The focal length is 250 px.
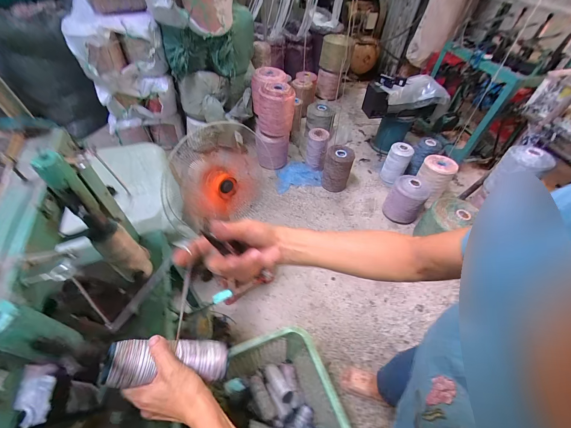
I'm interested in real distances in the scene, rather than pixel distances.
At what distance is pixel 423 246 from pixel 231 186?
0.659 meters

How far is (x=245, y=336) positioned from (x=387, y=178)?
1333mm

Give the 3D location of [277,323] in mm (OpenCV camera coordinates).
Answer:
(-39, 507, 1169)

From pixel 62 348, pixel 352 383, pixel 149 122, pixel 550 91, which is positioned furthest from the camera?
pixel 149 122

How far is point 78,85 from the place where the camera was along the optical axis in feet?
5.428

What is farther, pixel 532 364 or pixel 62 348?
pixel 62 348

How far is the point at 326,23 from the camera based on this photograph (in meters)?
2.151

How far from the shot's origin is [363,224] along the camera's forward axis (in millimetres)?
1563

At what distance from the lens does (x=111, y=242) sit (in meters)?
0.414

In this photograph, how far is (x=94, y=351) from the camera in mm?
293

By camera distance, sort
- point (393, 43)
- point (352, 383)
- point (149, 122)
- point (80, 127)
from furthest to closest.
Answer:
point (393, 43)
point (80, 127)
point (149, 122)
point (352, 383)

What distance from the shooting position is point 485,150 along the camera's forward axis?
1714 millimetres

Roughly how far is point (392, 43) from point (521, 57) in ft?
3.595

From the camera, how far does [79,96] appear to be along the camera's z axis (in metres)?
1.689

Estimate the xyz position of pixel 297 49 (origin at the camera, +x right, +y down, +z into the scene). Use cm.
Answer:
(10.3, -139.3, 212.6)

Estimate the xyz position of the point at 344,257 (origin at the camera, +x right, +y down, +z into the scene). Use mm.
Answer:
(84, 62, 360)

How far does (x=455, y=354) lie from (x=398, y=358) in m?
0.431

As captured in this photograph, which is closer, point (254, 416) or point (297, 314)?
point (254, 416)

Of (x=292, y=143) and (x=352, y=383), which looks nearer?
(x=352, y=383)

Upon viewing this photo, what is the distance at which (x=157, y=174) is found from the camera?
106.1 centimetres

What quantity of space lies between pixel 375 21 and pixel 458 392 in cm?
278.1

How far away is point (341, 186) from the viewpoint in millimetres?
1660

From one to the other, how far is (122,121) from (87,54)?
14.90 inches
